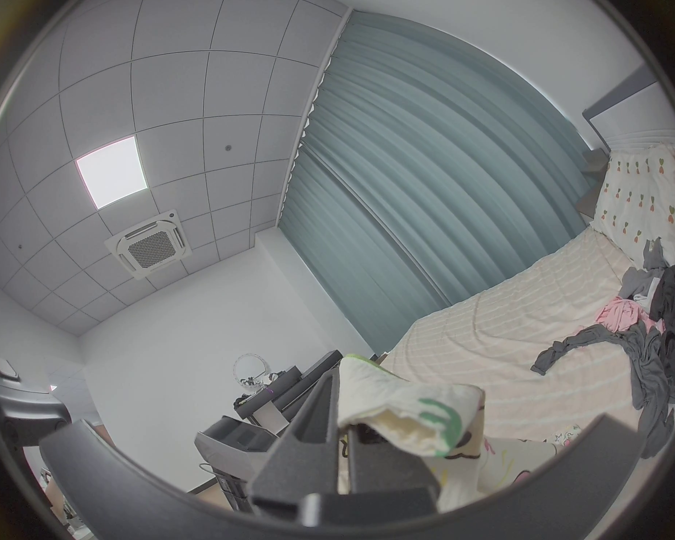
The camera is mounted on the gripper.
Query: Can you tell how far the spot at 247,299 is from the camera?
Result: 293.6cm.
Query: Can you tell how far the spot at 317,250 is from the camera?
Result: 283.8cm.
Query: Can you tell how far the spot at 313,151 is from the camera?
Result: 205.9cm.
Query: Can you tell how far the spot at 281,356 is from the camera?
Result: 267.6cm.
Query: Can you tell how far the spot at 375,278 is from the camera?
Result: 223.2cm.
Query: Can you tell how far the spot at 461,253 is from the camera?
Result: 139.9cm.
